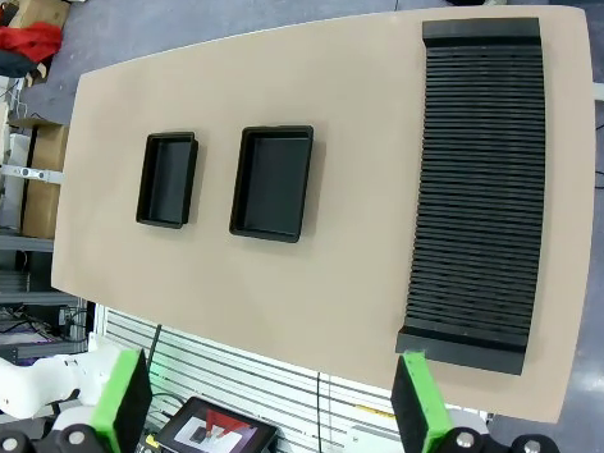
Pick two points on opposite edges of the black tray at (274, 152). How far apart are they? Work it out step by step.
Real size ≈ 12.5 cm
Edge pixels: (237, 176), (306, 185)
Size in pixels = √((306 − 237)² + (185 − 176)²) = 70 px
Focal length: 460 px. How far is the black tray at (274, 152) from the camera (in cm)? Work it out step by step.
Distance from the camera = focal length × real size ÷ size in pixels = 460 × 12.5 ÷ 70 = 82.1 cm
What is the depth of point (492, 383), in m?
0.56
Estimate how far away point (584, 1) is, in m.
1.14
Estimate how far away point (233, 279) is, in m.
0.82
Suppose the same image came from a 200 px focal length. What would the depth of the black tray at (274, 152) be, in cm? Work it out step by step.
Distance from the camera = focal length × real size ÷ size in pixels = 200 × 12.5 ÷ 70 = 35.7 cm
